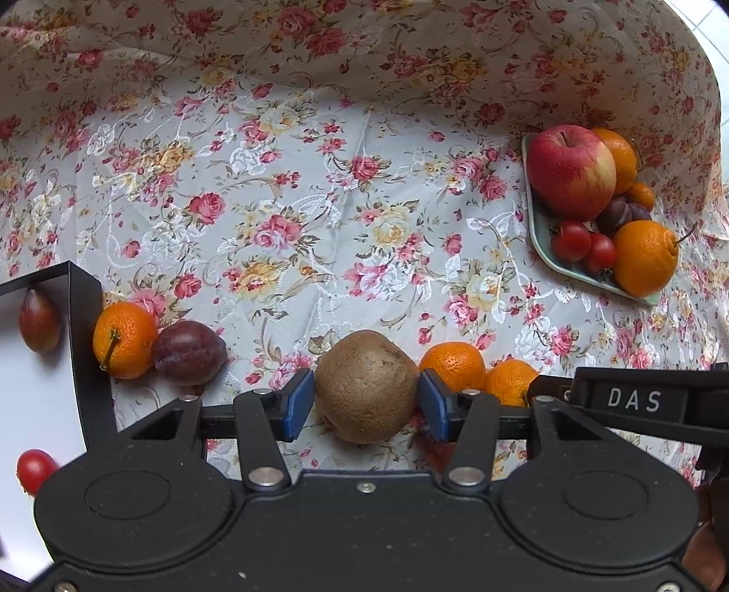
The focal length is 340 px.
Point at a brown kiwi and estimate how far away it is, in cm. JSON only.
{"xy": [366, 386], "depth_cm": 13.9}
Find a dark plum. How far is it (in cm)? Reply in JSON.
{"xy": [189, 352], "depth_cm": 14.9}
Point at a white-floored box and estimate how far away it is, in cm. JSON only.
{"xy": [84, 346], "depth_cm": 13.3}
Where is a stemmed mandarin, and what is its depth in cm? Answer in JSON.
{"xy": [124, 339], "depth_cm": 14.0}
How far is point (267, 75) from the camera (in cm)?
22.4
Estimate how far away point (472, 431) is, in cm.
7.7
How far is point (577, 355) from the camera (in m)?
0.218
